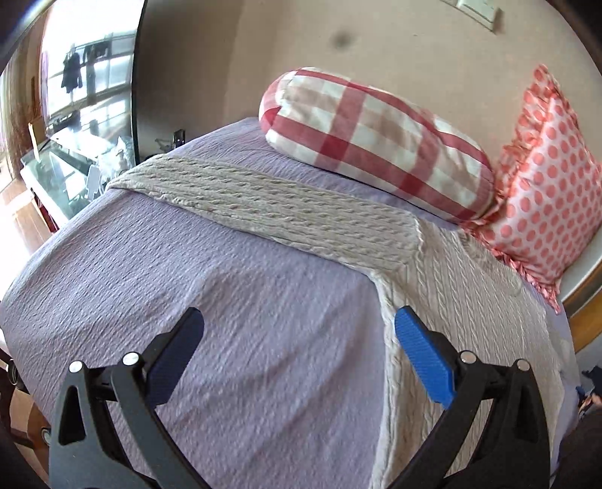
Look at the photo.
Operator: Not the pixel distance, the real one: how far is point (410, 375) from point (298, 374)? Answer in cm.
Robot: about 8.6 centimeters
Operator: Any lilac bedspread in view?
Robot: yes
